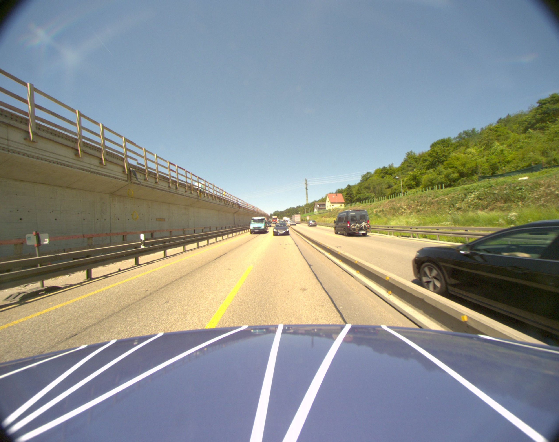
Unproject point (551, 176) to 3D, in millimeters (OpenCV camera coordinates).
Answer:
(29033, -4750, 21208)

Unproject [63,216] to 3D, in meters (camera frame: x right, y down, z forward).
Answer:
(-9.61, -0.18, 8.99)

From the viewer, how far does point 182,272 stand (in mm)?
7104

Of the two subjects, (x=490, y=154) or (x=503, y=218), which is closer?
(x=503, y=218)

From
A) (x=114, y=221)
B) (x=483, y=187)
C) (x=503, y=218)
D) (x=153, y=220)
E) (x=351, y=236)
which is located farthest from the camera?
(x=483, y=187)

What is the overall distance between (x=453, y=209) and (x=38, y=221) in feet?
124

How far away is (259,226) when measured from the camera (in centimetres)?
2614

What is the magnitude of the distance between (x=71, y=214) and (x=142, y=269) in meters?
4.99

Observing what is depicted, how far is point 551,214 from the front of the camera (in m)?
16.3

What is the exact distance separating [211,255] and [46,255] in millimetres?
6405

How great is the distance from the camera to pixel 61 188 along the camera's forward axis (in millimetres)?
8855

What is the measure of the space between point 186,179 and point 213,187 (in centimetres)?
704

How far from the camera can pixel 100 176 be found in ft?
31.8

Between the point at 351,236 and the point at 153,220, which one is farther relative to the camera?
the point at 351,236

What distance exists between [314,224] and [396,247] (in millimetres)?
36111

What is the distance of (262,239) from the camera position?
19.1m

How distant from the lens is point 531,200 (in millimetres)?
19508

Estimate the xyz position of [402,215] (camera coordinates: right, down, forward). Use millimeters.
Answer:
(21615, -904, 35083)

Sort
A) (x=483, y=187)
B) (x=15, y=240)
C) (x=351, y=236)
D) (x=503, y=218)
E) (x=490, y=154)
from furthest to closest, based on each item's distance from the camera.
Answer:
(x=490, y=154) → (x=483, y=187) → (x=503, y=218) → (x=351, y=236) → (x=15, y=240)

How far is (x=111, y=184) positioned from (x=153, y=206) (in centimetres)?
490

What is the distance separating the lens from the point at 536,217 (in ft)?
56.3

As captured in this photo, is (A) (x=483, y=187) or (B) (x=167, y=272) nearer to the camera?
(B) (x=167, y=272)

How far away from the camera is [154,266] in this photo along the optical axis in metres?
8.34
